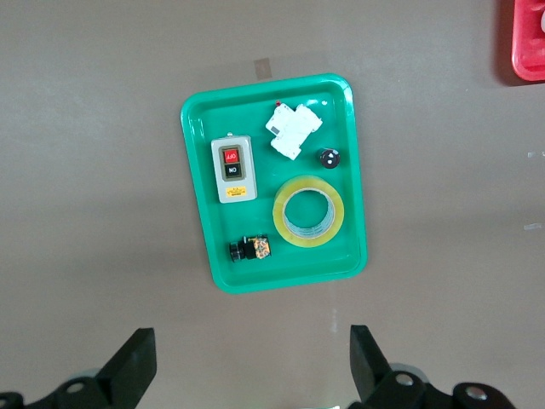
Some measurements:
Please report the distance between the lens and the tape at 308,240. Round it.
Answer: about 21 inches
Please report the distance between the lens and point 225,332. Round it.
Answer: about 24 inches
Please report the distance between the lens and point 456,214. Round it.
Answer: about 23 inches
Please report the distance between the lens and point 222,253. Round it.
Answer: about 22 inches
Please report the distance between the lens and point 417,236. Round it.
Answer: about 23 inches
Please report the distance between the lens and point 317,189. Round it.
Answer: about 20 inches
